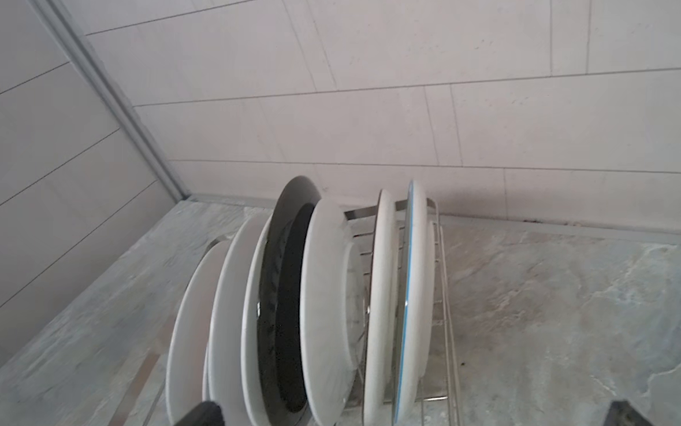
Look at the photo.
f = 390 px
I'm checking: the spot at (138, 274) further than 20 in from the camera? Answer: Yes.
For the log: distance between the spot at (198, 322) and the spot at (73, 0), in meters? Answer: 0.646
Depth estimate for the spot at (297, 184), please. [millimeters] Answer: 359
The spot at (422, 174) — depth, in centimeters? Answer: 60.2
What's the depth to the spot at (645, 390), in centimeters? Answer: 32.7
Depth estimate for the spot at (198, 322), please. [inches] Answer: 14.8
